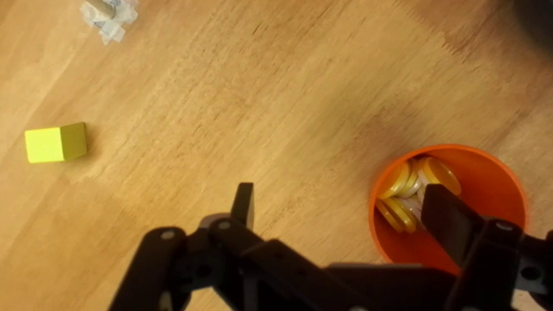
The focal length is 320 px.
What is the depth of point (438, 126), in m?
0.241
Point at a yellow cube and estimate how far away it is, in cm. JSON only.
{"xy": [56, 144], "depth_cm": 26.3}
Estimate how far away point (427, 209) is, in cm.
15.6
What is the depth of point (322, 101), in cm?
25.4
